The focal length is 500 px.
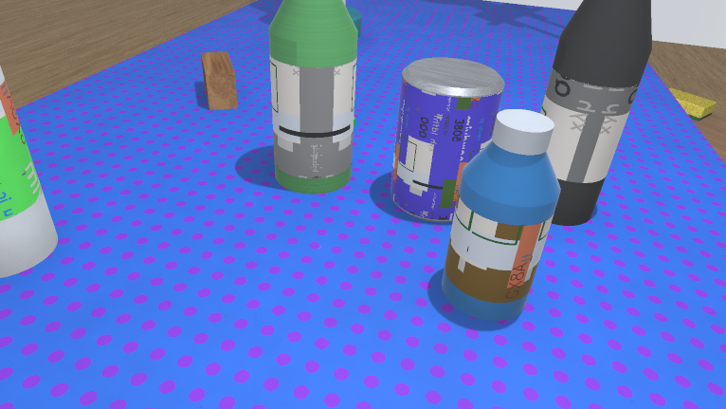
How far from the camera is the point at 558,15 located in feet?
3.416

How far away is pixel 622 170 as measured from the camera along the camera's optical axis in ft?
1.583

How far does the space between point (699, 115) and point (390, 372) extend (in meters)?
1.161

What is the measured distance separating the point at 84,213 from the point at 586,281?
365mm

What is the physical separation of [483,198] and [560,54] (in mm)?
150

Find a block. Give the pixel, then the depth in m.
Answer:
[219, 81], 0.531 m

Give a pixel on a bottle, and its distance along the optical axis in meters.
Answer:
(501,218), 0.269 meters

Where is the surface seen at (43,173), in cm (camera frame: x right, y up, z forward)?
(-26.8, 2.6, 42.1)

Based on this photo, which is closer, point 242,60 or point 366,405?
point 366,405

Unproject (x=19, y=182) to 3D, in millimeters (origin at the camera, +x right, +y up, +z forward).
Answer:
(-206, 13, 303)

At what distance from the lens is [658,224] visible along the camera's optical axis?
1.339ft

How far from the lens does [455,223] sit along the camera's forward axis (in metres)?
0.300

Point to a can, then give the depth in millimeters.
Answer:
[441, 132], 347 millimeters

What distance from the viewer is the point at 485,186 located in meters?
0.269

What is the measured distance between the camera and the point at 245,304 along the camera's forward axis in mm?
310

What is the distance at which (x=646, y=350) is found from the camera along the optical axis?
29.7 cm

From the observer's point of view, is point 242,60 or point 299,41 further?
point 242,60

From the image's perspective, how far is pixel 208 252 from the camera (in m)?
0.348

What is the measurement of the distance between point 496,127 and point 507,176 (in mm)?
27

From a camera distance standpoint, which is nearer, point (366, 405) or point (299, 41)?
point (366, 405)
